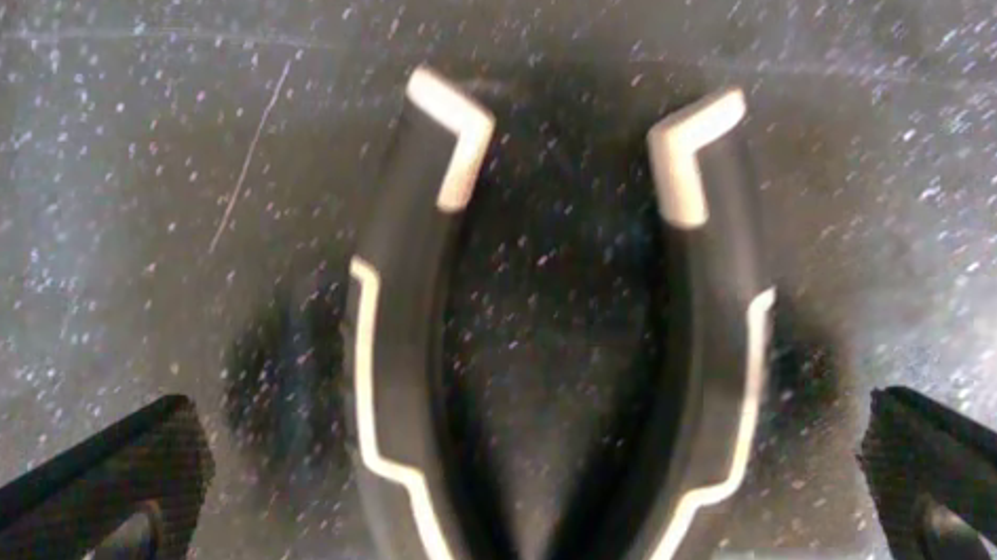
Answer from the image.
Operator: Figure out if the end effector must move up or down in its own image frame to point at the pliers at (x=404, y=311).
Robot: up
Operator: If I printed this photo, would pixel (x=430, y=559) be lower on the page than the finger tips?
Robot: yes
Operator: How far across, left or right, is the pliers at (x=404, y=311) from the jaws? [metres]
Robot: left 0.015
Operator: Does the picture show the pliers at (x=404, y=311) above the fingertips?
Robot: yes
